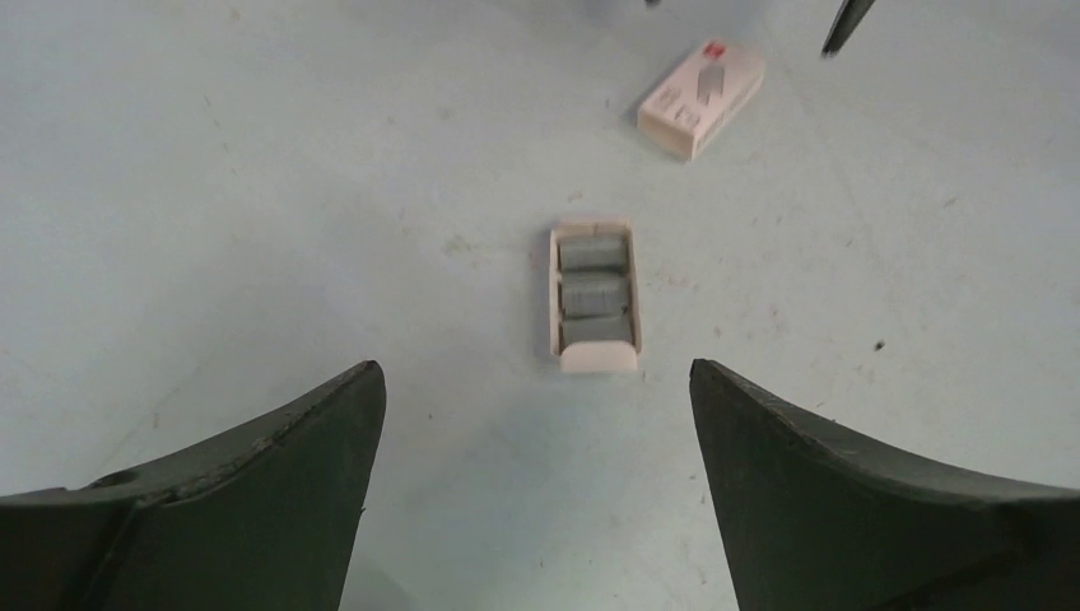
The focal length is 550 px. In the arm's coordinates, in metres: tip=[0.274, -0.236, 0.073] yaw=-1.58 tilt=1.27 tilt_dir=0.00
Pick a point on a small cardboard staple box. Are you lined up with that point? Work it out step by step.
Small cardboard staple box: at (707, 89)
Where the gripper would land, going straight down: (546, 417)
Gap right in the picture ≈ 0.073 m
Gap up in the picture ≈ 0.138 m
Picture right, in the arm's axes = (cos(yaw), sin(yaw)) = (cos(-1.58), sin(-1.58)) = (-0.009, -1.000)
Picture up, in the arm's axes = (-sin(yaw), cos(yaw)) = (1.000, -0.009)
Move = gap right × picture right + gap up × picture up = 0.073 × (-0.009, -1.000) + 0.138 × (1.000, -0.009) = (0.137, -0.074) m
Target = tip + move = (0.274, -0.236) + (0.137, -0.074) = (0.411, -0.310) m
Length of the move = √(0.137² + (-0.074)²) = 0.156 m
Lined up (within 0.02 m)? 0.156 ≥ 0.02, so no
